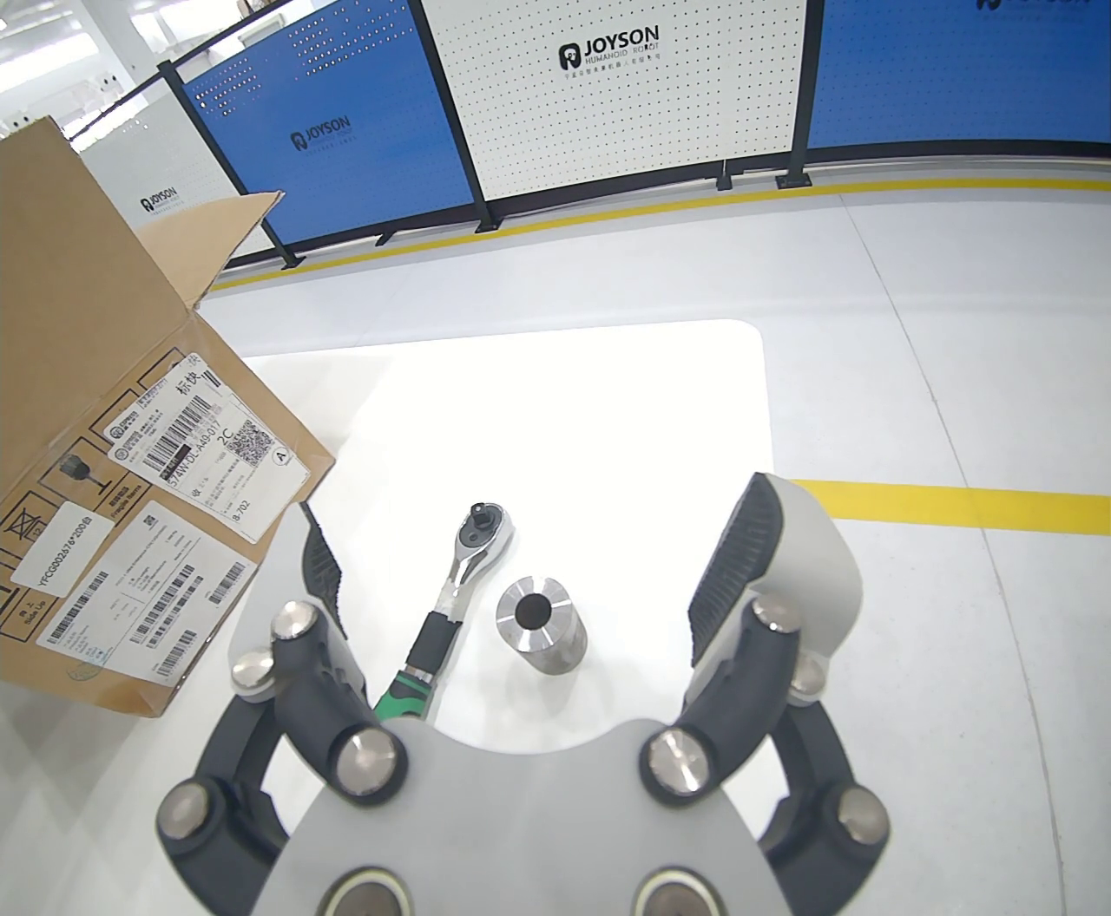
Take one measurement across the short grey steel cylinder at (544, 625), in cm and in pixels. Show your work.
Actual span ≈ 3.6 cm
Opposite edges: (507, 644), (575, 610)
Span in pixels = sqrt((575 - 507)^2 + (644 - 610)^2) = 76 px
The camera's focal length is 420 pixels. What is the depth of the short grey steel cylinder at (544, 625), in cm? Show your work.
Depth = focal length * actual span / span in pixels = 420 * 3.6 / 76 = 19.9 cm
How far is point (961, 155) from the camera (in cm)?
158.6
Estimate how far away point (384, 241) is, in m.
2.53
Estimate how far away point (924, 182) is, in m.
1.54
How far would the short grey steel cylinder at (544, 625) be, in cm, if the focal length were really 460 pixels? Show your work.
Depth = focal length * actual span / span in pixels = 460 * 3.6 / 76 = 21.8 cm
